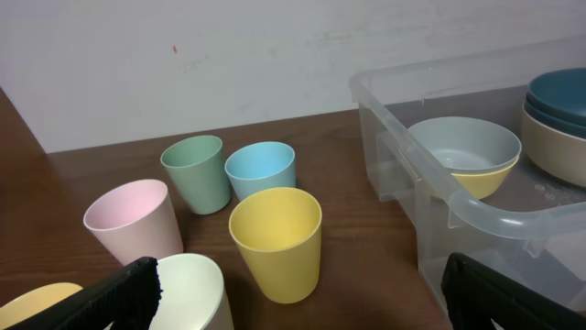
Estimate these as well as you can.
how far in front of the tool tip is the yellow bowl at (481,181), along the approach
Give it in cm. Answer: The yellow bowl at (481,181) is 18.7 cm ahead.
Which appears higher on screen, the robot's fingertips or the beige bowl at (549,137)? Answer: The beige bowl at (549,137) is higher in the image.
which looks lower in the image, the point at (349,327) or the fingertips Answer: The point at (349,327) is lower in the image.
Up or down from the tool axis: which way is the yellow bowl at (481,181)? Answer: The gripper should go down.
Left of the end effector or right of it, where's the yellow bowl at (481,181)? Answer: Right, that's it.
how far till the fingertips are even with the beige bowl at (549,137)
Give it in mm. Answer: Close to 218 mm.
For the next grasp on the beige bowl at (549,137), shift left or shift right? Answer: Right for the beige bowl at (549,137).
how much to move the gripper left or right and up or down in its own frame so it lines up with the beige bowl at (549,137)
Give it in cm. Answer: You'd move 26.5 cm to the right and 3.6 cm down.
